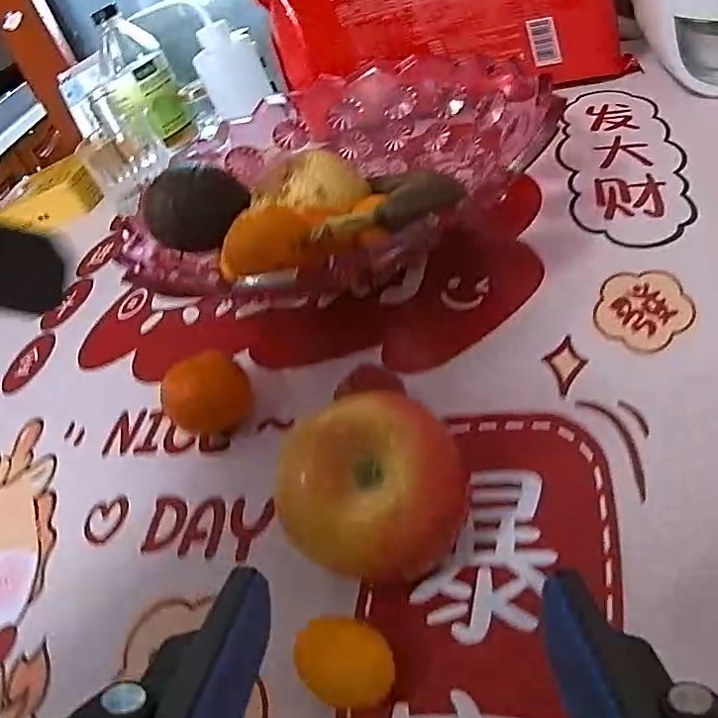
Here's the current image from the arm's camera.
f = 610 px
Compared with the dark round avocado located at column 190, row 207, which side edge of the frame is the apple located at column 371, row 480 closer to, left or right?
Right.
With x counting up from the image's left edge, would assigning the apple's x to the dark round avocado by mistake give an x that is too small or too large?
Too large.
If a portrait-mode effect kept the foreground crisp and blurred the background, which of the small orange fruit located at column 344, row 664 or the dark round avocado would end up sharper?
The small orange fruit.
